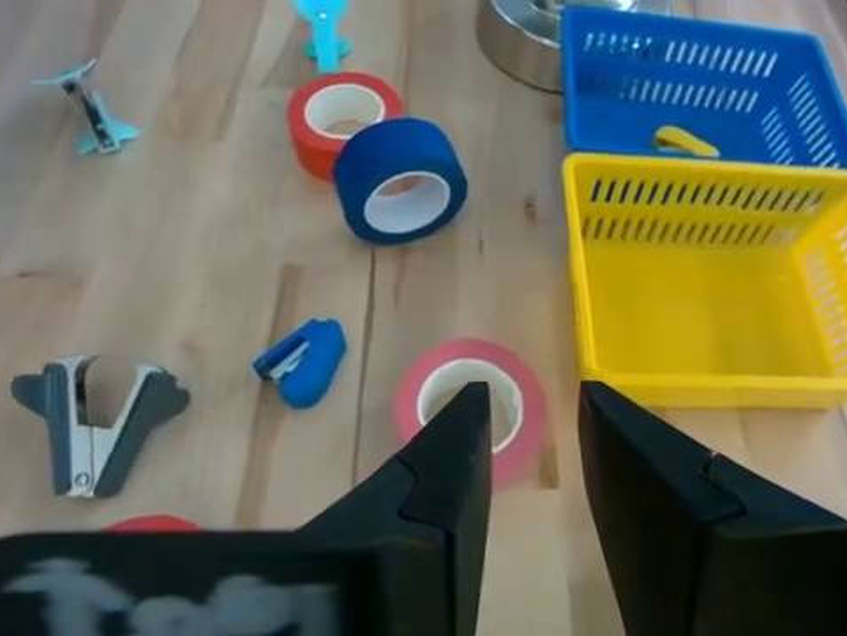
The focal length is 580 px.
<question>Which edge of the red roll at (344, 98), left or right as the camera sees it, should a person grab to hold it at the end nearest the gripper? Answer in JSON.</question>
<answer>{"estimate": "right"}</answer>
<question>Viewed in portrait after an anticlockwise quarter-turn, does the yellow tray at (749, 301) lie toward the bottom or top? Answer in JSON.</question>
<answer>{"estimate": "top"}</answer>
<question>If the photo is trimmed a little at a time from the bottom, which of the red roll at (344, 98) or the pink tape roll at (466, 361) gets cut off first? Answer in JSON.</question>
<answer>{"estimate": "the pink tape roll"}</answer>
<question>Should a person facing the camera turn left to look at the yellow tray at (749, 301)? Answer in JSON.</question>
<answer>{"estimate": "yes"}</answer>
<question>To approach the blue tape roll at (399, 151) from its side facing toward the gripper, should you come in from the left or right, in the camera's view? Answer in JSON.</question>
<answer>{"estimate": "right"}</answer>
